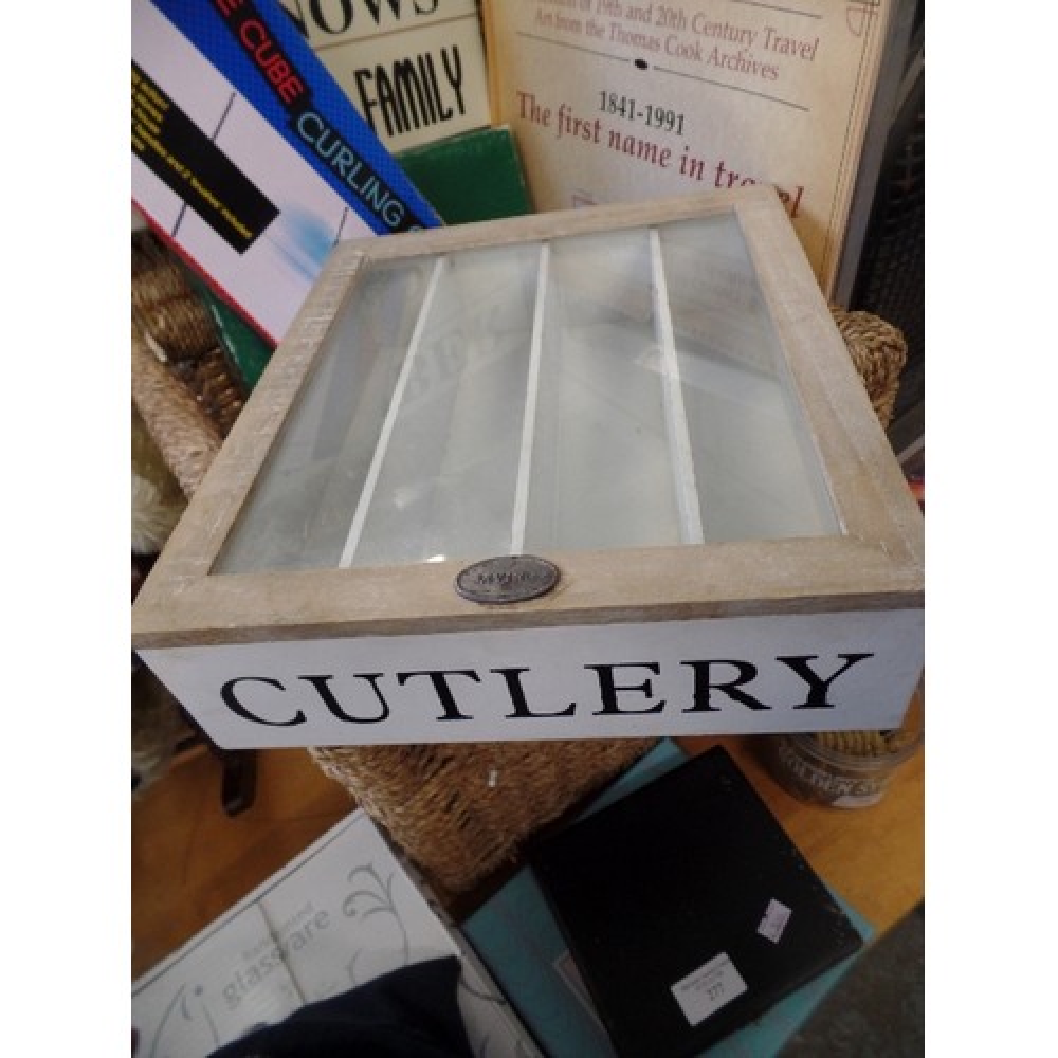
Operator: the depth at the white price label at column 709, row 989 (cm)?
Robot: Depth: 46.0 cm.
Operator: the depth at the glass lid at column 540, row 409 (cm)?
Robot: Depth: 37.7 cm.
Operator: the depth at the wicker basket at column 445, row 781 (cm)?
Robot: Depth: 44.3 cm.
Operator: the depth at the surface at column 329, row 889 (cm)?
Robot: Depth: 50.2 cm.
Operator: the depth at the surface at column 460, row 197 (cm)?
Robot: Depth: 57.9 cm.
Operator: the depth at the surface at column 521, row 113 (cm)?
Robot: Depth: 56.2 cm.
